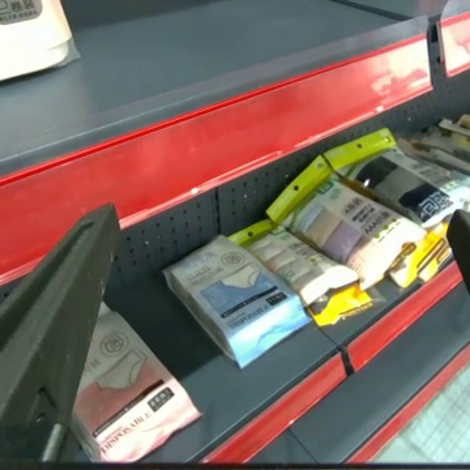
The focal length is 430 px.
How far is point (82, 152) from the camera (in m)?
0.19
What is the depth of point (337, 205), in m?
0.72
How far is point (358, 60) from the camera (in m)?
0.27
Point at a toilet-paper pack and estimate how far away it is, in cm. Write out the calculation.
Location: (238, 298)
Opposite edges: (202, 324), (268, 269)
Span in pixels = sqrt((268 - 202)**2 + (324 - 269)**2) = 86 px
True span ~ 12.8 cm
Depth = focal length * true span / span in pixels = 430 * 12.8 / 86 = 64.0 cm
